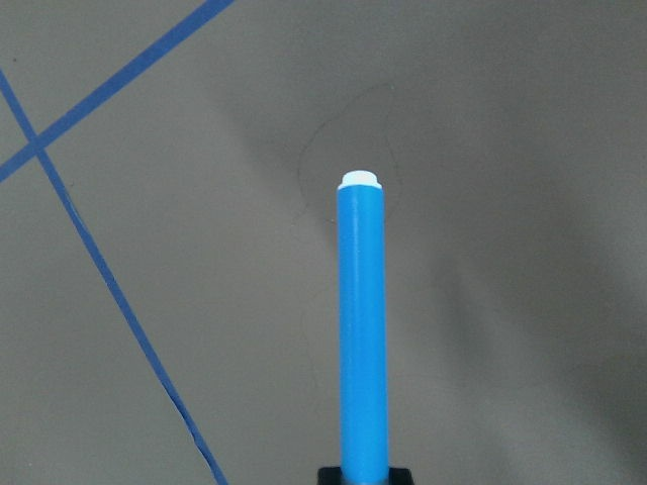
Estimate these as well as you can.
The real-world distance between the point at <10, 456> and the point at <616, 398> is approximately 0.509 meters.
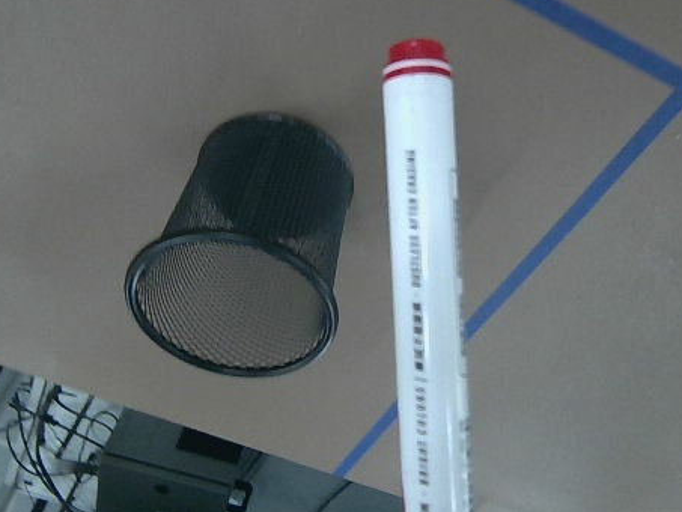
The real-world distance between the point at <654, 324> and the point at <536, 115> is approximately 0.170 meters.
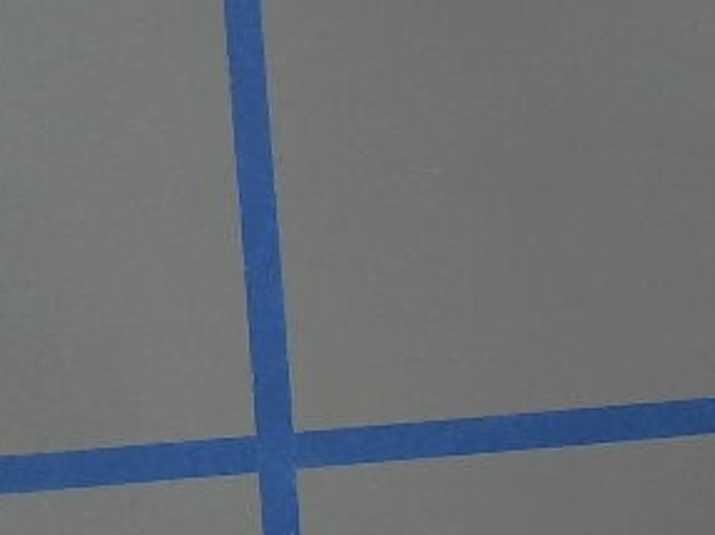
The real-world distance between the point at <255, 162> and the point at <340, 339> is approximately 0.053 meters.
